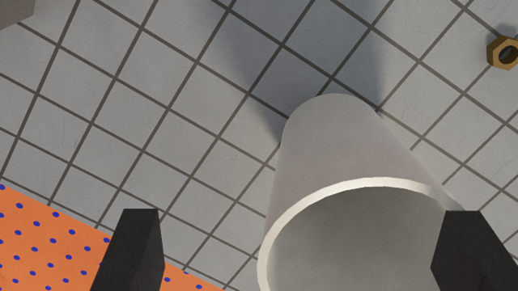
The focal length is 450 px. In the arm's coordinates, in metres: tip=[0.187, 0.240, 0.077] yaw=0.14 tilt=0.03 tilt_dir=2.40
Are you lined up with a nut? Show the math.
Nut: pixel (496, 49)
Spot straight below the gripper: (291, 156)
Gap right in the picture ≈ 0.088 m
Gap up in the picture ≈ 0.035 m
Picture right, in the arm's axes = (cos(yaw), sin(yaw)) = (cos(0.14), sin(0.14)) = (0.990, 0.140)
Picture up, in the arm's axes = (-sin(yaw), cos(yaw)) = (-0.140, 0.990)
Move = gap right × picture right + gap up × picture up = 0.088 × (0.990, 0.140) + 0.035 × (-0.140, 0.990) = (0.082, 0.047) m
Goal = tip + move = (0.187, 0.240) + (0.082, 0.047) = (0.269, 0.287) m
Length of the move = √(0.082² + 0.047²) = 0.095 m
Lined up (within 0.02 m)? 0.095 ≥ 0.02, so no
